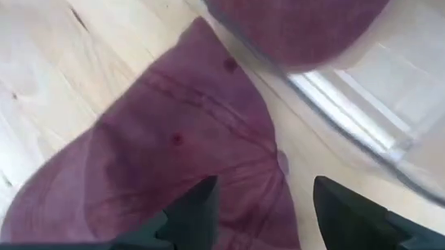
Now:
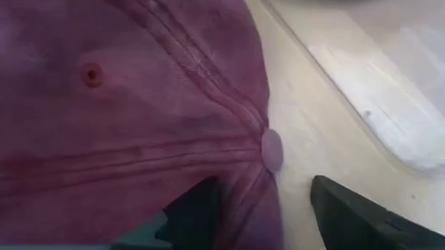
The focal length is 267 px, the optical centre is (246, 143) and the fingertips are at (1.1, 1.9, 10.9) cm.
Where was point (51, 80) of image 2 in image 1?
[159, 146]
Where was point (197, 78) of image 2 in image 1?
[232, 128]
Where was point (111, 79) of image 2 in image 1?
[187, 139]
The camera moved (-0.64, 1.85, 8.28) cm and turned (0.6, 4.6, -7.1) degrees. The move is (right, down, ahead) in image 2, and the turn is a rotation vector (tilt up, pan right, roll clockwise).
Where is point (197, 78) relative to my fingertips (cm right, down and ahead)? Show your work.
In image 1: (232, 128)
Lens distortion: small
Corrected for the turn = (232, 128) rotated by (-0.6, -4.6, 7.1) degrees = (212, 128)
Shift in y = 128 - 78 = 50 px
Pixels from centre = 128 - 143 = -15 px
Depth = (focal length * move down - pixels from centre * move ahead) / shift = (267 * 1.85 - (-15) * 8.28) / 50 = (493.95 - (-124.2)) / 50 = 618.15 / 50 = 12.4 cm
Right of the camera = (x - centre x) * depth / focal length = (197 - 246) * 12.4 / 267 = -2.3 cm
Down from the camera = (y - centre y) * depth / focal length = (78 - 143) * 12.4 / 267 = -3.0 cm
From the fingertips = (right, down, depth) - fingertips = (-2.3, -3.0, 12.4) - (1.1, 1.9, 10.9) = (-3.4, -4.9, 1.5) cm
Between the fingers? no
